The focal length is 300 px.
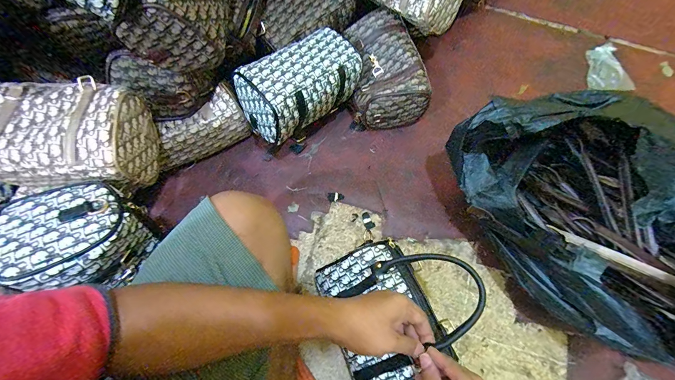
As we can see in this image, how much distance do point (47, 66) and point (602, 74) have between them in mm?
1227

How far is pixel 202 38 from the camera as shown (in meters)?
0.438

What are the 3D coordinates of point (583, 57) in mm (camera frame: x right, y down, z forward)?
(640, -344, 784)

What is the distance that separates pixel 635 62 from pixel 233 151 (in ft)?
3.453

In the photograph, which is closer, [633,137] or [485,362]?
[633,137]

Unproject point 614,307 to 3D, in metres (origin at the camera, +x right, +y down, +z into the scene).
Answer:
(0.372, 0.157, 0.403)

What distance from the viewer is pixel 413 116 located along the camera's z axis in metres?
0.654

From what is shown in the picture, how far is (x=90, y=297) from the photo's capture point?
27.6 cm

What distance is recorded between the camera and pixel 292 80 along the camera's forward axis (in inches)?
20.29

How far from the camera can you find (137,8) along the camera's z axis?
402mm

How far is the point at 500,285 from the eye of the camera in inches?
23.29

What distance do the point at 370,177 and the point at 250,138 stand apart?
28.0 centimetres

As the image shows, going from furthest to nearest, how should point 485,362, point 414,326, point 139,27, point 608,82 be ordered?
1. point 608,82
2. point 485,362
3. point 139,27
4. point 414,326

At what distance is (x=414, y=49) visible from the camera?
0.608 meters

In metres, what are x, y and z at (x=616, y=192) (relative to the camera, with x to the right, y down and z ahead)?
(0.464, 0.005, 0.502)

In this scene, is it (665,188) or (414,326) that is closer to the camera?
(414,326)

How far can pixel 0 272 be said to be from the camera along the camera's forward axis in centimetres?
33.7

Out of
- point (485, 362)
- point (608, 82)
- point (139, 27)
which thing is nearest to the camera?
point (139, 27)

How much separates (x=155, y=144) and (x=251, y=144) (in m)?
0.194

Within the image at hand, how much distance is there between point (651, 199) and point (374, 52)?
1.765 feet

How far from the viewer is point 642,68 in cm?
79.8

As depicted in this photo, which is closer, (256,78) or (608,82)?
(256,78)

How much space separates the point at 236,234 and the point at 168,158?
0.328m
